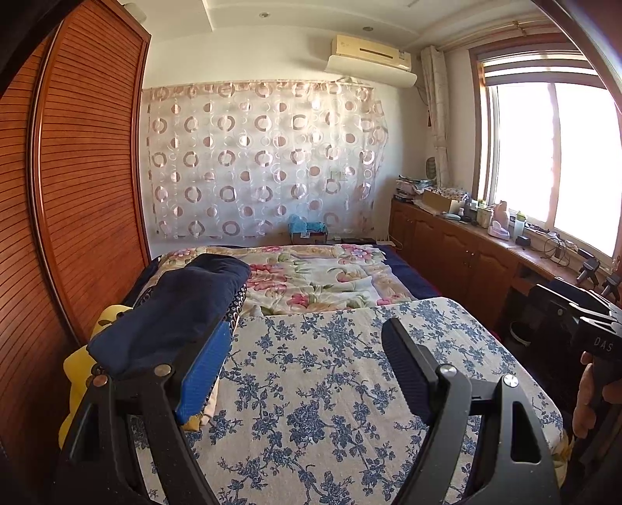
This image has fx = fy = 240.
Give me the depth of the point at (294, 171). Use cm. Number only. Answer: 199.5
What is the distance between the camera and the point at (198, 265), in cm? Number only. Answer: 42.8
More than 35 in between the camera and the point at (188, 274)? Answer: No
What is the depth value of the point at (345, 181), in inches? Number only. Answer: 83.0
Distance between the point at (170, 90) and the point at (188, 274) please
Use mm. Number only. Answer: 2112
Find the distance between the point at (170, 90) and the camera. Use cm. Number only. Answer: 146.1
